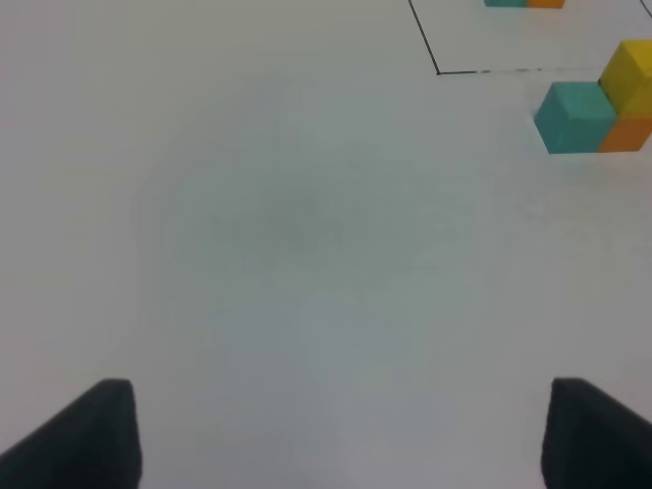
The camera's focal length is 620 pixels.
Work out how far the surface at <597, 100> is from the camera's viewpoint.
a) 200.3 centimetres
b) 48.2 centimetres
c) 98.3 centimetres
b) 48.2 centimetres
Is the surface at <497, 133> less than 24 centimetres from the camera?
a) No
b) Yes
a) No
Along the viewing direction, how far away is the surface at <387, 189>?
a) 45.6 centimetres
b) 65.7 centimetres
a) 45.6 centimetres
